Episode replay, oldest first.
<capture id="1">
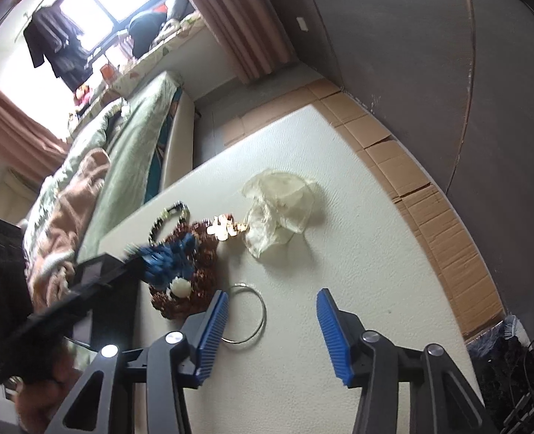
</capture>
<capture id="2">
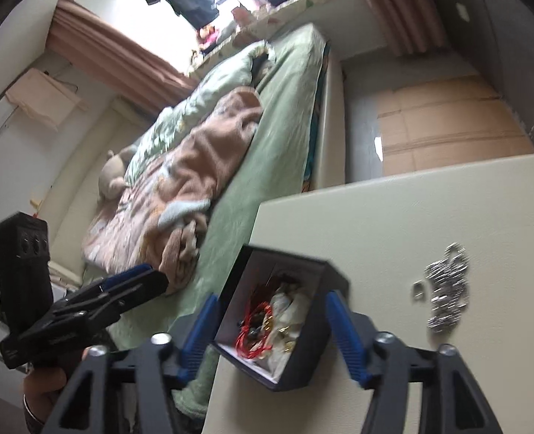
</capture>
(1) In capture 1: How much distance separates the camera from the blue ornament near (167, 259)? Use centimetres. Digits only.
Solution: 18.1
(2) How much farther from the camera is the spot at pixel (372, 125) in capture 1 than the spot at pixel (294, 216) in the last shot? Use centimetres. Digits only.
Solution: 51.1
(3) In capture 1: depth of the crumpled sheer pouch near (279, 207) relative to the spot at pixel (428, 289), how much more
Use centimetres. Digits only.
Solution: 7.2
